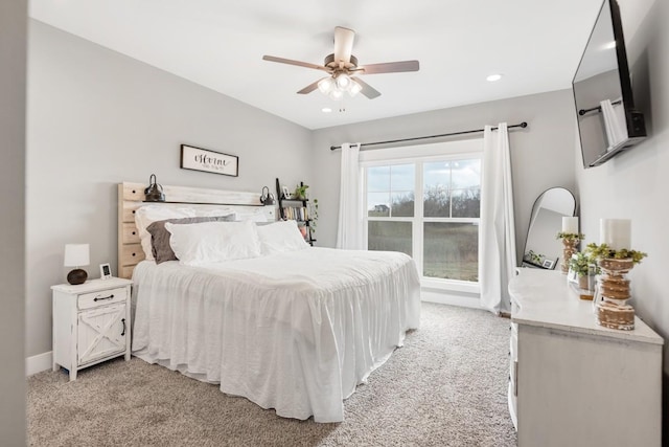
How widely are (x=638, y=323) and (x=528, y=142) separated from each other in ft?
10.2

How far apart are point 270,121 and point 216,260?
8.37 feet

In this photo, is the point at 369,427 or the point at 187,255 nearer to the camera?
the point at 369,427

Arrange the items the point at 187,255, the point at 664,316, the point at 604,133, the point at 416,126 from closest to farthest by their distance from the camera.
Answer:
the point at 664,316, the point at 604,133, the point at 187,255, the point at 416,126

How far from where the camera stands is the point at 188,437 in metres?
1.71

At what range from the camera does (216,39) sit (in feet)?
8.66

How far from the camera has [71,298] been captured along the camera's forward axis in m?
2.27

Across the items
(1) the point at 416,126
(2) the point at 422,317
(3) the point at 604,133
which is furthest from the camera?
(1) the point at 416,126

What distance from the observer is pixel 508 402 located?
2.02 metres

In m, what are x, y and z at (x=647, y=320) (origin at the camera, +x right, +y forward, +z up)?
(1.40, 1.40, -0.43)

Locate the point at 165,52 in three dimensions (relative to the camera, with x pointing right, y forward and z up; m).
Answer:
(-1.54, 2.88, 1.56)

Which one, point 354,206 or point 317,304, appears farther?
point 354,206

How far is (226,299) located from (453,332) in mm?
2367

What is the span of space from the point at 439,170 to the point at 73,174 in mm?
4135

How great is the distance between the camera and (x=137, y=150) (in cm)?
302

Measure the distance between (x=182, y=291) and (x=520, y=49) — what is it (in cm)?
352

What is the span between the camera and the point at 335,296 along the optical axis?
6.61 feet

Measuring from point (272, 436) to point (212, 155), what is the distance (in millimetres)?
3002

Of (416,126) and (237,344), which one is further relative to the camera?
(416,126)

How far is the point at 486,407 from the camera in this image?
6.59ft

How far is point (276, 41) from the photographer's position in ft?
8.76

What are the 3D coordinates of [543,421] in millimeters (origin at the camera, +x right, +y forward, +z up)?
(872, 1314, -826)

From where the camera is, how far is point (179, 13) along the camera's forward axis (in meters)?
2.31
